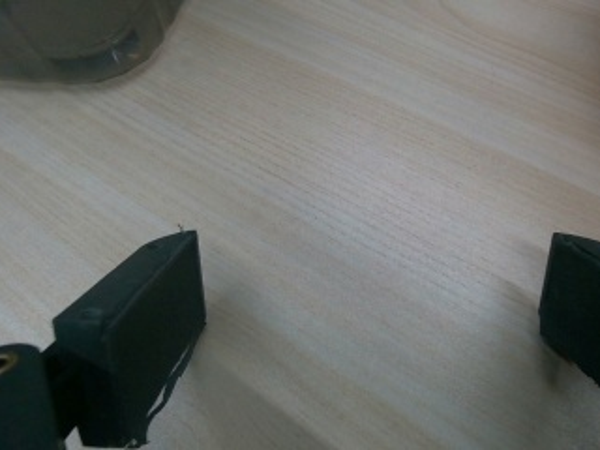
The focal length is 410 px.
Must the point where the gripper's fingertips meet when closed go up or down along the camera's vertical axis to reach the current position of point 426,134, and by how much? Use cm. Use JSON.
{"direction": "up", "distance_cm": 3.6}

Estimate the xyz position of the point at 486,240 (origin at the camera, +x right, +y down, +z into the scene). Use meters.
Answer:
(0.052, 0.004, 0.110)

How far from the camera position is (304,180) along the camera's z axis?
12.5 centimetres

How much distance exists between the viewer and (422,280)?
107 millimetres

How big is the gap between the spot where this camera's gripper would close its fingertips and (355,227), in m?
0.008

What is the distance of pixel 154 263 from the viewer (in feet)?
0.249

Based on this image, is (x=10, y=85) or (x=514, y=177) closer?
(x=514, y=177)

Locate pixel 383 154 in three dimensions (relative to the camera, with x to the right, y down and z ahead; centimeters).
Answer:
(2.6, -2.2, 12.6)

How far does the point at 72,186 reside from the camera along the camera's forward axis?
5.16 inches

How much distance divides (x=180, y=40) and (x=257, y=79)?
0.038 meters

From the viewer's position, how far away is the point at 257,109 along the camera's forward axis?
13.9cm

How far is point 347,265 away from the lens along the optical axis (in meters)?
0.111

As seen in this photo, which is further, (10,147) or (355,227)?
(10,147)

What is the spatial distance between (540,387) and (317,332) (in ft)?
0.181

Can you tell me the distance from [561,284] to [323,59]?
110 mm

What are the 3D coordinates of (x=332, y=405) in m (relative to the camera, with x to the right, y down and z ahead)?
(0.008, 0.043, 0.096)

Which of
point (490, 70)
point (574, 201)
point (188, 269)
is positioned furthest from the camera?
point (490, 70)

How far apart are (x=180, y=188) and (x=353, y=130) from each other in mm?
57

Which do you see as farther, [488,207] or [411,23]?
[411,23]

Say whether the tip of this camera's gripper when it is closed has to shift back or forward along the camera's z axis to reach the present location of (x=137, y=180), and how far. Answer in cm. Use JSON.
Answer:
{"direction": "forward", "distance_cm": 1.9}

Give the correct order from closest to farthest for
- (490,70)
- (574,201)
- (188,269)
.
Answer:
(188,269) → (574,201) → (490,70)

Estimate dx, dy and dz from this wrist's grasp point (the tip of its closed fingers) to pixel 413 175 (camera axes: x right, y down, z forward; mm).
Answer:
(16, -22, 11)

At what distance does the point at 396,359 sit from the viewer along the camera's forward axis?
0.099 meters

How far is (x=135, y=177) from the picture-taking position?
131mm

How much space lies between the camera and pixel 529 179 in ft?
0.387

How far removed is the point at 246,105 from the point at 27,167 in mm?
72

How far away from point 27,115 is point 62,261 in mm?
61
